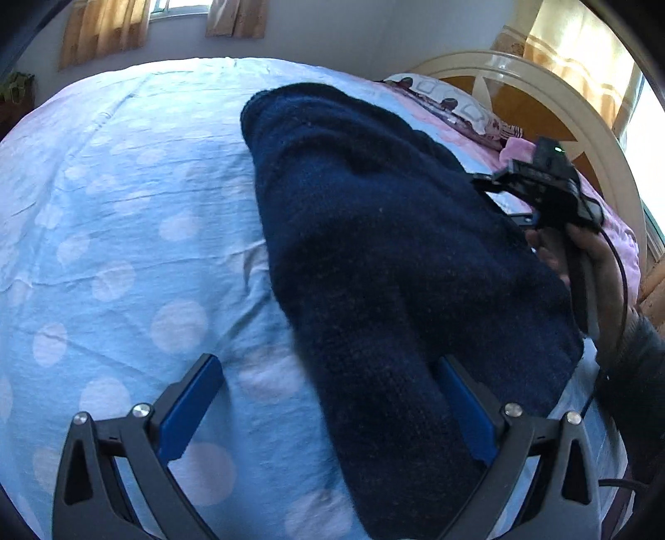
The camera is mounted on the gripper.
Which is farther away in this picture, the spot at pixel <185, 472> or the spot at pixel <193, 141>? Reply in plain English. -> Comparing the spot at pixel <193, 141> and the spot at pixel <185, 472>, the more distant object is the spot at pixel <193, 141>.
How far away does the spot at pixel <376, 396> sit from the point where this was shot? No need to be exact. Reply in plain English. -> The range from the camera to the spot at pixel <376, 396> is 83 mm.
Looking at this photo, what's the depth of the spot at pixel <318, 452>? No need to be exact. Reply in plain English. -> From the viewpoint of this photo, the spot at pixel <318, 452> is 96 mm away.
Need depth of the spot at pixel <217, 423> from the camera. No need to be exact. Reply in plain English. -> The range from the camera to the spot at pixel <217, 423> is 92 mm.
